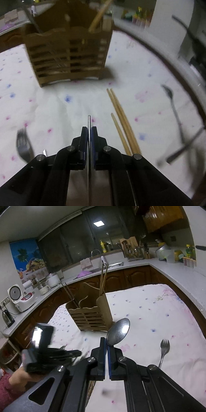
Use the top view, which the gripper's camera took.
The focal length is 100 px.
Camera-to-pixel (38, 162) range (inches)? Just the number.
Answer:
2.1
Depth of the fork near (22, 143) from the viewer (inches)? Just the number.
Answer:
4.3
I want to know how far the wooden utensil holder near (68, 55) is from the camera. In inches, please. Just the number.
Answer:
5.9
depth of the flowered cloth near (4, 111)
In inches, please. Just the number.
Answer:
4.9
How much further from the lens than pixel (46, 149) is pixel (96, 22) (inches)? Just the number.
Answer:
1.2
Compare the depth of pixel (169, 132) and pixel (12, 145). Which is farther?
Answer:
pixel (169, 132)
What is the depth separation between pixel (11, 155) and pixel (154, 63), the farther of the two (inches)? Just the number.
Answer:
9.9
